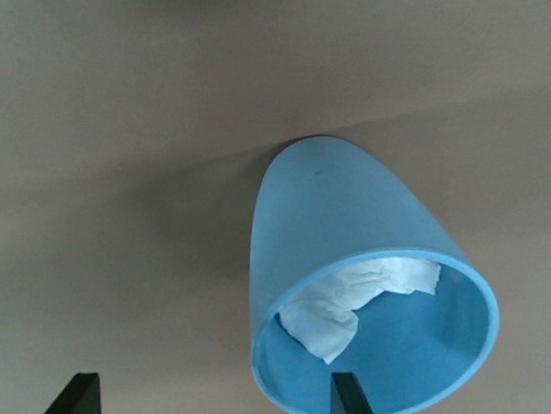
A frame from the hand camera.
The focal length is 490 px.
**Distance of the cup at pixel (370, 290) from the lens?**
20.5 cm.

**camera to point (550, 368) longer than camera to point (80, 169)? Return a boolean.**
True

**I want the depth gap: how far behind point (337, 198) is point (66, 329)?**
10.2 cm.

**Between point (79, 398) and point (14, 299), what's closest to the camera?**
Point (79, 398).

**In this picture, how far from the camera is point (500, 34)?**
21.3 cm.

